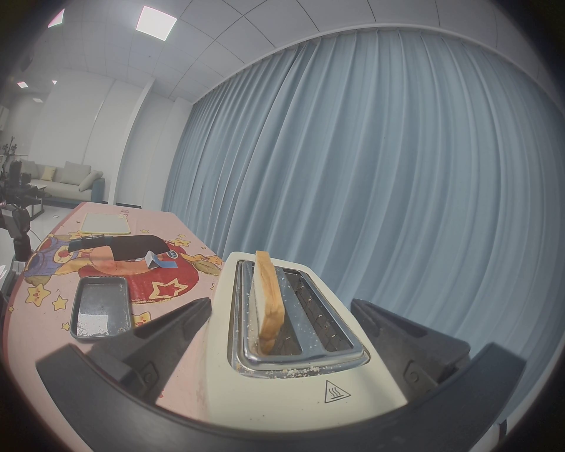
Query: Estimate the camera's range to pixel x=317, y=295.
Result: I'd say 15.1 centimeters.
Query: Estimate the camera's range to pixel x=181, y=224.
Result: I'd say 71.8 centimeters.
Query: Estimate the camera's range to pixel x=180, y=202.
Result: I'd say 223.4 centimeters.
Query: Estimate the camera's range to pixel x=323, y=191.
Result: I'd say 83.3 centimeters.
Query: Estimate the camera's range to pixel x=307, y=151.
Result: I'd say 90.6 centimeters.
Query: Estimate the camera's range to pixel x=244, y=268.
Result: I'd say 17.2 centimeters.
